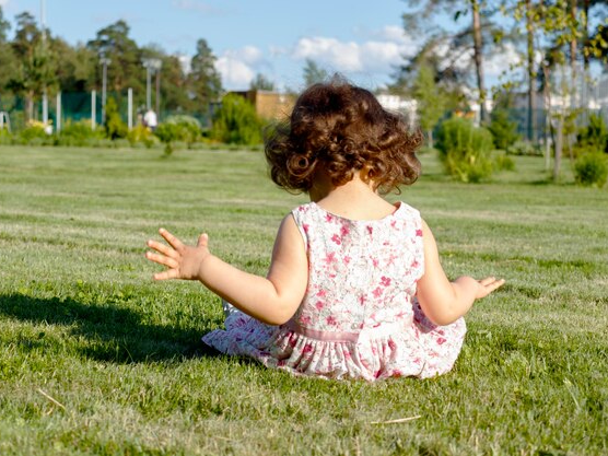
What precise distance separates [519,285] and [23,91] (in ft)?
167

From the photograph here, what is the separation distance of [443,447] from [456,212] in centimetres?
1026

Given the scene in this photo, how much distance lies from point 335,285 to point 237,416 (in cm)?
71

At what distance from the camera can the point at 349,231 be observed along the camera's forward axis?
145 inches

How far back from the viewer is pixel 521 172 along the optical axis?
938 inches

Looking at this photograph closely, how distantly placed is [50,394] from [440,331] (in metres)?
1.58

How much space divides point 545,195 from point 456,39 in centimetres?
3487

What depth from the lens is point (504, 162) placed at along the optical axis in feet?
75.6

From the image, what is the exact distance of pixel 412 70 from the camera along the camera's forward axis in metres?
53.9

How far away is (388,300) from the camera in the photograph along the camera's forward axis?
383 centimetres

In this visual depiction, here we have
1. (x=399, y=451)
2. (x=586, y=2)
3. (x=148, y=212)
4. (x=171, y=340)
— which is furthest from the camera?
(x=586, y=2)

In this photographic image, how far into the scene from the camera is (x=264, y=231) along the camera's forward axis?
32.5 ft

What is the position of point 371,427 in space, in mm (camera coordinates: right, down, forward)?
(213, 630, 3124)

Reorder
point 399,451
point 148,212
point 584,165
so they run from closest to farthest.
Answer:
point 399,451
point 148,212
point 584,165

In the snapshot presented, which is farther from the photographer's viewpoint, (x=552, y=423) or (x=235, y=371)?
(x=235, y=371)

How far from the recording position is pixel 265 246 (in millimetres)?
8535

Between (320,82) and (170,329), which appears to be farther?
(170,329)

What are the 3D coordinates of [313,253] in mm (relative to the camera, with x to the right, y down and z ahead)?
(34, 93, 3630)

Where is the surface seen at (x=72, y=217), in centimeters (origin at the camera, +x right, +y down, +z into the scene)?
(-257, -12, 1090)

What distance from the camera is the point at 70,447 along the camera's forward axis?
2816 millimetres

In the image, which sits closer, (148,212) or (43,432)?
(43,432)

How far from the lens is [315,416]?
128 inches

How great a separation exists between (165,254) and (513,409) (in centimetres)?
131
